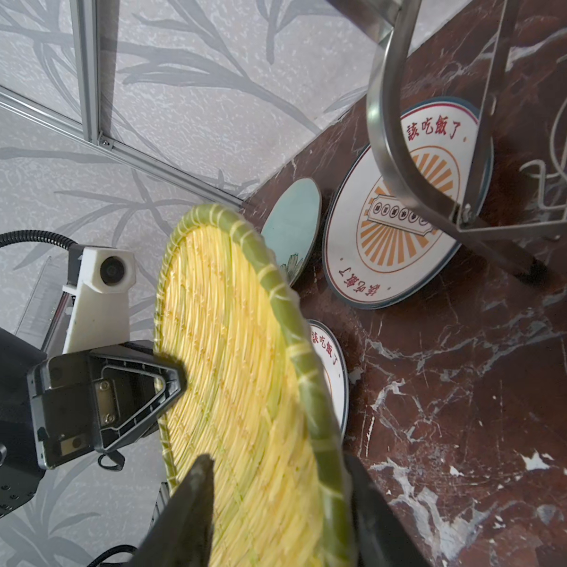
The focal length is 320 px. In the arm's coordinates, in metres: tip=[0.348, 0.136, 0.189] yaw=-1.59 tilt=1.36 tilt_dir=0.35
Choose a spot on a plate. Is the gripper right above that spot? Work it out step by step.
Plate: pixel (385, 251)
Spot straight below the gripper: (564, 505)
Offset right in the picture ≈ -0.049 m
Offset up in the picture ≈ 0.213 m
Picture right, in the arm's axes = (cos(yaw), sin(yaw)) = (cos(-1.59), sin(-1.59)) = (-0.019, -1.000)
Picture up, in the arm's axes = (-sin(yaw), cos(yaw)) = (1.000, -0.019)
Move = offset right * picture right + offset up * picture up = -0.049 * (-0.019, -1.000) + 0.213 * (1.000, -0.019) = (0.214, 0.045) m
New position = tip + move = (0.348, 0.136) + (0.214, 0.045) = (0.562, 0.181) m
Length of the move = sqrt(0.214^2 + 0.045^2) = 0.219 m
Lined up (within 0.02 m)? 0.219 >= 0.02, so no
